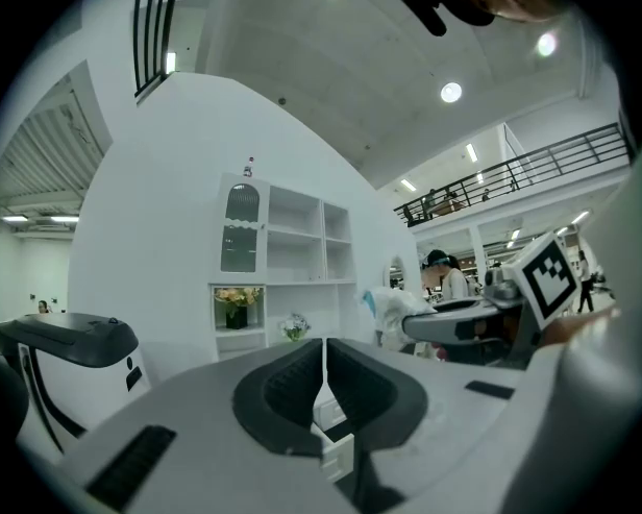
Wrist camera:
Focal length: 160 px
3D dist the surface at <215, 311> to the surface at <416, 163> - 5.88 m.
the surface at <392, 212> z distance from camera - 2.31 m.
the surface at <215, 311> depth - 0.77 m.
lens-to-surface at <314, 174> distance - 1.51 m.
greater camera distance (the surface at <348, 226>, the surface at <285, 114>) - The surface at <285, 114>.
